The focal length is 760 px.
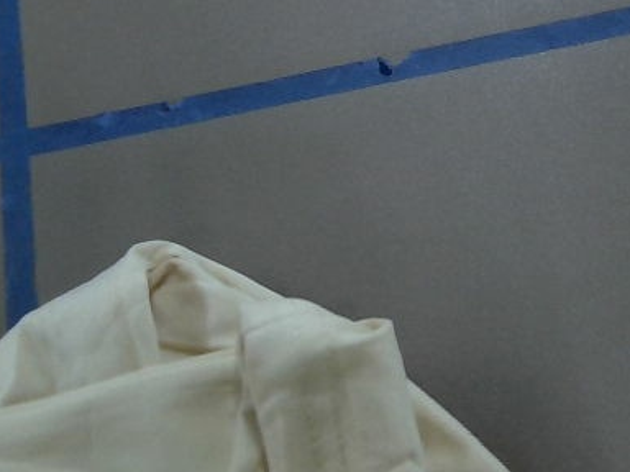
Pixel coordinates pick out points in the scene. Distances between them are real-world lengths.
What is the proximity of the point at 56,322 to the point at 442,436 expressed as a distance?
0.379ft

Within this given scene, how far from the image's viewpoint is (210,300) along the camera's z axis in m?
0.231

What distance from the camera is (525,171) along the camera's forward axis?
0.788 ft

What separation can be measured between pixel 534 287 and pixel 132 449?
0.410 feet

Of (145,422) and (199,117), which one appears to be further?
(199,117)

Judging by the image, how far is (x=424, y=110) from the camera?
0.816 ft

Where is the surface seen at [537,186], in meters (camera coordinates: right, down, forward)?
(0.071, -0.016, 0.239)

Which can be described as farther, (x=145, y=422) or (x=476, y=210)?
(x=476, y=210)

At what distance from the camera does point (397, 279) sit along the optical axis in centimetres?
23.5

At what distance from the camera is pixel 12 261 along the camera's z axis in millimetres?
253

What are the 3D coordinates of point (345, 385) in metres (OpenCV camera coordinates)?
(0.008, 0.039, 0.200)

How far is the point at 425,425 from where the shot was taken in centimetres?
21.2

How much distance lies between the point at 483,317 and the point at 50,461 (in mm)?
129

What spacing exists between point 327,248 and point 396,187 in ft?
0.097

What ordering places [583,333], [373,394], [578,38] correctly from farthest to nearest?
[578,38]
[583,333]
[373,394]

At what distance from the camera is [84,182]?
0.256 m

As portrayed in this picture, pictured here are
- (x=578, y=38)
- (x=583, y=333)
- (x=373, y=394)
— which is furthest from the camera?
(x=578, y=38)

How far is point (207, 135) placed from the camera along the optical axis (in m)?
0.255

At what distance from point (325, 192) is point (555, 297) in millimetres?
79

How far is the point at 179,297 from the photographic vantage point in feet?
0.760

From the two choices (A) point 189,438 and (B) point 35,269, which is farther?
(B) point 35,269

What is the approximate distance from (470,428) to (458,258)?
0.051m

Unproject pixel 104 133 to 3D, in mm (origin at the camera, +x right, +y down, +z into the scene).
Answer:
(-70, -35, 260)
